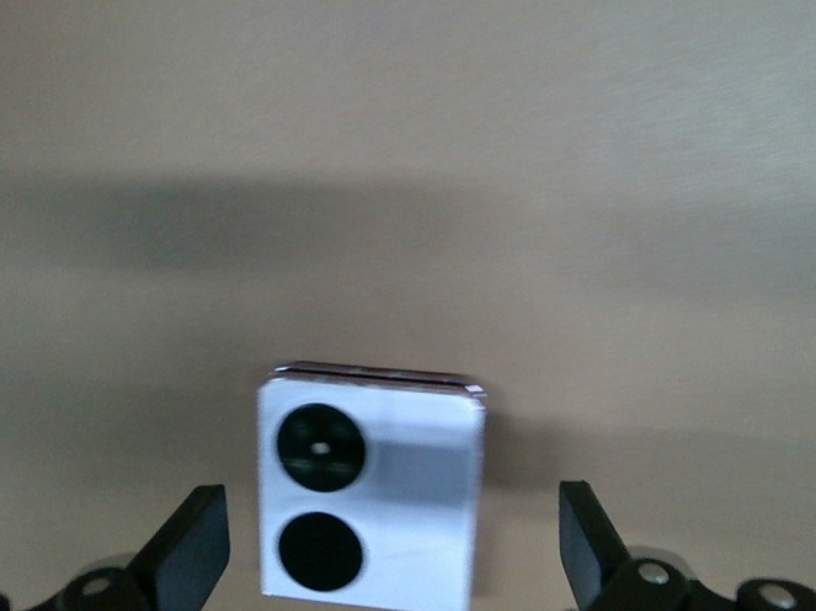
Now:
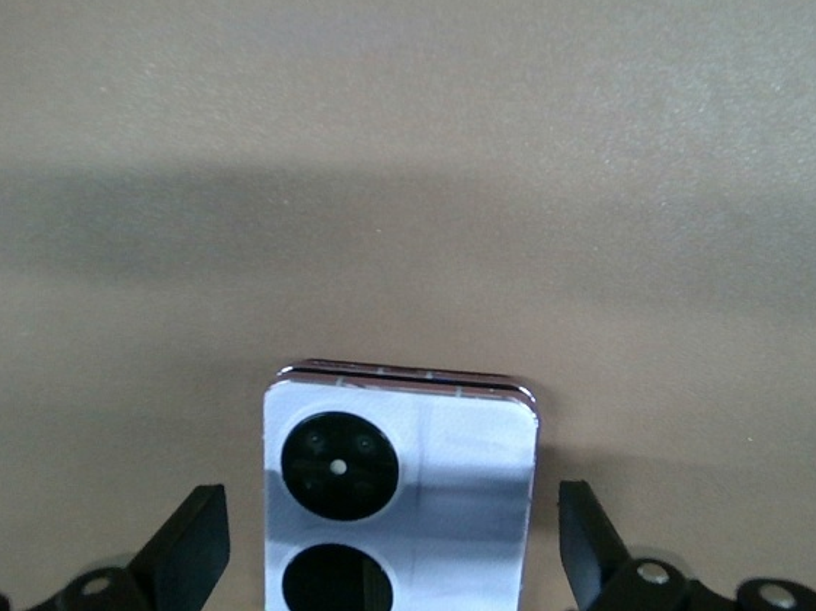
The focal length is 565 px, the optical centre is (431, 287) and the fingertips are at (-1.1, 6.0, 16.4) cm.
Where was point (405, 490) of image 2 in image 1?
[374, 466]
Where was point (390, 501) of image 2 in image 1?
[361, 475]
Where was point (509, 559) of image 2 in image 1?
[458, 523]
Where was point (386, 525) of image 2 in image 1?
[358, 496]
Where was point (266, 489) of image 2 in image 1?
[261, 467]
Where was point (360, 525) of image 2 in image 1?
[337, 496]
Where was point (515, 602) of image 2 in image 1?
[464, 561]
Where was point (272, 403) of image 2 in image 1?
[265, 396]
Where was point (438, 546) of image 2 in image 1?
[401, 512]
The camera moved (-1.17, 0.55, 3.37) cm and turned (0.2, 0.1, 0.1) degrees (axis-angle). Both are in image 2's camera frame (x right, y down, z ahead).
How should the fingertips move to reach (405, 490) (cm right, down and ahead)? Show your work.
In image 1: (374, 466)
Lens distortion: small
Corrected for the turn = (374, 466) rotated by (-0.2, -0.1, -0.1) degrees = (373, 468)
Disparity in x = 373 - 405 = -32 px
Pixels from centre = 373 - 431 = -58 px
Depth = (focal length * move right - pixels from centre * move ahead) / disparity = (565 * (-1.17) - (-58) * 3.37) / (-32) = (-661.05 - (-195.46)) / (-32) = -465.59 / (-32) = 14.5 cm
Right of the camera = (x - centre x) * depth / focal length = (405 - 431) * 14.5 / 565 = -0.7 cm
Down from the camera = (y - centre y) * depth / focal length = (490 - 287) * 14.5 / 565 = 5.2 cm
From the fingertips = (right, down, depth) - fingertips = (-0.7, 5.2, 14.5) - (-1.1, 6.0, 16.4) = (0.4, -0.8, -1.9) cm
Would closing now pinch that exact spot? yes
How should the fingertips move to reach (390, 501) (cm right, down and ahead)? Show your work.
In image 1: (361, 475)
Lens distortion: small
Corrected for the turn = (361, 475) rotated by (-0.2, -0.1, -0.1) degrees = (360, 477)
Disparity in x = 360 - 390 = -30 px
Pixels from centre = 360 - 431 = -71 px
Depth = (focal length * move right - pixels from centre * move ahead) / disparity = (565 * (-1.17) - (-71) * 3.37) / (-30) = (-661.05 - (-239.27)) / (-30) = -421.78 / (-30) = 14.1 cm
Right of the camera = (x - centre x) * depth / focal length = (390 - 431) * 14.1 / 565 = -1.0 cm
Down from the camera = (y - centre y) * depth / focal length = (501 - 287) * 14.1 / 565 = 5.3 cm
From the fingertips = (right, down, depth) - fingertips = (-1.0, 5.3, 14.1) - (-1.1, 6.0, 16.4) = (0.1, -0.7, -2.3) cm
Would closing now pinch that exact spot? yes
